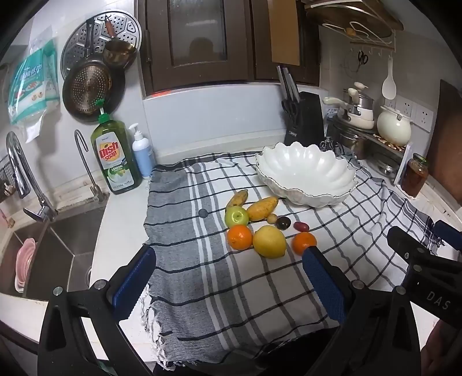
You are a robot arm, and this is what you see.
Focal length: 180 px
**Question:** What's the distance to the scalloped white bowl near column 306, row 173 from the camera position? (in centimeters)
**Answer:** 51.0 cm

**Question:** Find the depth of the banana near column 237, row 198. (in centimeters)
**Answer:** 40.7 cm

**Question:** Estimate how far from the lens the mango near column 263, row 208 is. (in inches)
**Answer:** 14.1 in

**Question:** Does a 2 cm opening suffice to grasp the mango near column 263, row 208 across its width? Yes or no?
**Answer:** no

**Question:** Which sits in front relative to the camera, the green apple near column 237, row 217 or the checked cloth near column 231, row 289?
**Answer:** the checked cloth

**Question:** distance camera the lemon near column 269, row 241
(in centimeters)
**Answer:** 28.2 cm

